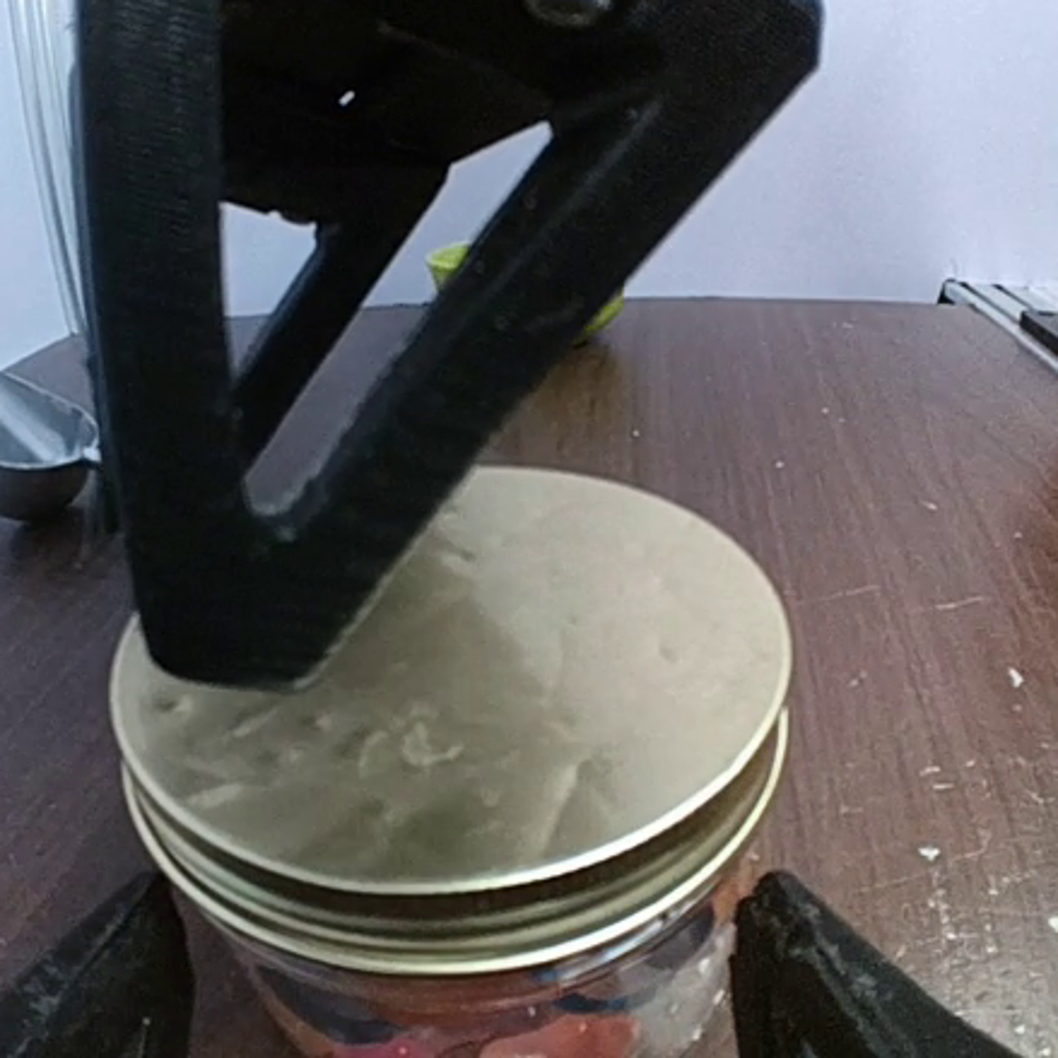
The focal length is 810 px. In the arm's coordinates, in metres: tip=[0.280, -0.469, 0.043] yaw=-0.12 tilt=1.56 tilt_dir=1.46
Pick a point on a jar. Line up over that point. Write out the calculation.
Jar: pixel (466, 847)
Where the gripper would land: (460, 923)
Gap right in the picture ≈ 0.004 m
Gap up in the picture ≈ -0.019 m, after correcting for the viewing angle (in raw pixels, the point is above the landing spot)
Picture right, in the arm's axes = (cos(yaw), sin(yaw)) = (cos(-0.12), sin(-0.12)) = (0.993, -0.120)
Picture up, in the arm's axes = (-sin(yaw), cos(yaw)) = (0.120, 0.993)
Move = gap right × picture right + gap up × picture up = 0.004 × (0.993, -0.120) + (-0.019) × (0.120, 0.993) = (0.002, -0.019) m
Goal = tip + move = (0.280, -0.469) + (0.002, -0.019) = (0.282, -0.488) m
Length of the move = √(0.002² + (-0.019)²) = 0.019 m
Already lined up (within 0.02 m)? 0.019 < 0.02, so yes
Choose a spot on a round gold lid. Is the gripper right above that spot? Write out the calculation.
Round gold lid: pixel (562, 673)
Where the gripper would land: (460, 923)
Gap right in the picture ≈ 0.014 m
Gap up in the picture ≈ 0.002 m
Picture right, in the arm's axes = (cos(yaw), sin(yaw)) = (cos(-0.12), sin(-0.12)) = (0.993, -0.120)
Picture up, in the arm's axes = (-sin(yaw), cos(yaw)) = (0.120, 0.993)
Move = gap right × picture right + gap up × picture up = 0.014 × (0.993, -0.120) + 0.002 × (0.120, 0.993) = (0.014, 0.000) m
Goal = tip + move = (0.280, -0.469) + (0.014, 0.000) = (0.294, -0.469) m
Length of the move = √(0.014² + 0.000²) = 0.014 m
Lined up (within 0.02 m)? 0.014 < 0.02, so yes
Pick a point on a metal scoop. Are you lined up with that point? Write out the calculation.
Metal scoop: pixel (10, 442)
Where the gripper would land: (460, 923)
Gap right in the picture ≈ -0.190 m
Gap up in the picture ≈ 0.223 m
Picture right, in the arm's axes = (cos(yaw), sin(yaw)) = (cos(-0.12), sin(-0.12)) = (0.993, -0.120)
Picture up, in the arm's axes = (-sin(yaw), cos(yaw)) = (0.120, 0.993)
Move = gap right × picture right + gap up × picture up = -0.190 × (0.993, -0.120) + 0.223 × (0.120, 0.993) = (-0.162, 0.244) m
Goal = tip + move = (0.280, -0.469) + (-0.162, 0.244) = (0.118, -0.225) m
Length of the move = √((-0.162)² + 0.244²) = 0.293 m
Lined up (within 0.02 m)? 0.293 ≥ 0.02, so no
